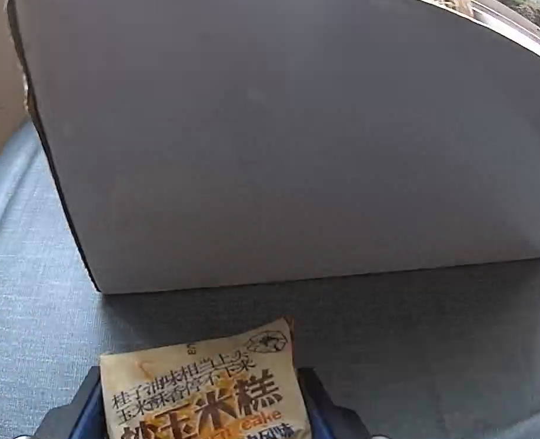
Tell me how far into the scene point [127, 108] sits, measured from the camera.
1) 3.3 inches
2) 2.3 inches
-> 1
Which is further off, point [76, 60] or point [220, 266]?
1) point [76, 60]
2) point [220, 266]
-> 2
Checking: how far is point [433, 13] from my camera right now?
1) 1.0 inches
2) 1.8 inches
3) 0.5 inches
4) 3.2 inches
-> 4
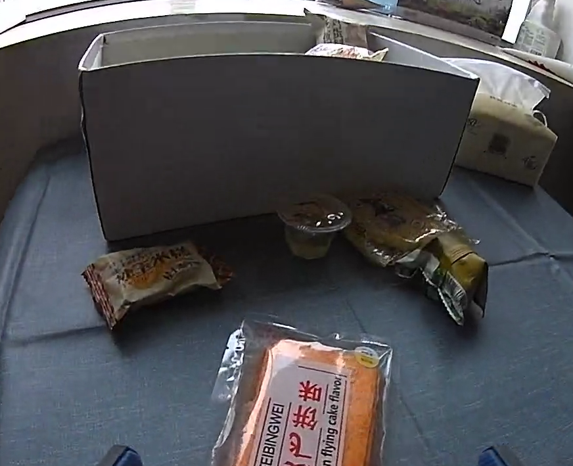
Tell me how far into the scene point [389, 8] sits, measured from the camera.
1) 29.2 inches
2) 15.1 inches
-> 1
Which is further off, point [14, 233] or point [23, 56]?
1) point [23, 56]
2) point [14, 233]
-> 1
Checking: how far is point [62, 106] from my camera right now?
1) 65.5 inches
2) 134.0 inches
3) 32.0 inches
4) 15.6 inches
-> 4
